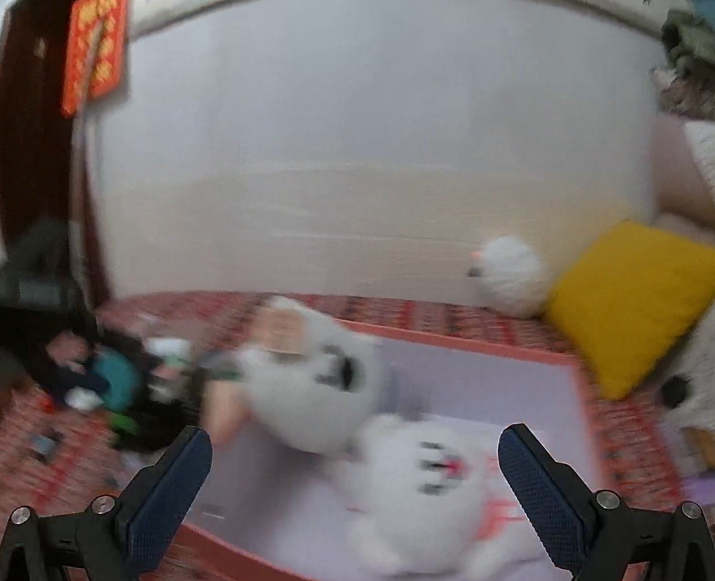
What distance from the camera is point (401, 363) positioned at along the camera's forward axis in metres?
0.429

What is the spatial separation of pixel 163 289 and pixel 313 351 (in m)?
0.912

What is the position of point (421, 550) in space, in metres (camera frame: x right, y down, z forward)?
(0.053, 0.209, 0.222)

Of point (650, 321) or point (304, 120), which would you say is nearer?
point (650, 321)

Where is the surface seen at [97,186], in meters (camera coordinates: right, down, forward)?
(-0.897, -0.390, 0.927)

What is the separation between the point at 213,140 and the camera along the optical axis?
2.710 feet

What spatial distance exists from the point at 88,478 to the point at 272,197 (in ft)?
2.448

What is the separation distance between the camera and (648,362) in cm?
45.9

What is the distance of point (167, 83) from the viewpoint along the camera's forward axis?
0.774m

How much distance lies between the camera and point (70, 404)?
1.464ft

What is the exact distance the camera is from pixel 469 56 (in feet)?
2.147

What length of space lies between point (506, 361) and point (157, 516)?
1.307 feet

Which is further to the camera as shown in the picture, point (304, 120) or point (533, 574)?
point (304, 120)

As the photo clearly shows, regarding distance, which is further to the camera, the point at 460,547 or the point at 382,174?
the point at 382,174

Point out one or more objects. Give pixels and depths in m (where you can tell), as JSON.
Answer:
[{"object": "round white plush", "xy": [510, 277], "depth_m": 0.740}, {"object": "pink container", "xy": [307, 577]}, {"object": "yellow cushion", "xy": [640, 298], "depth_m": 0.511}]

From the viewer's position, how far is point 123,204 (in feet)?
3.068

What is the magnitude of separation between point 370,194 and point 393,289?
24.9 centimetres

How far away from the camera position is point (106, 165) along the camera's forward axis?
0.894 meters
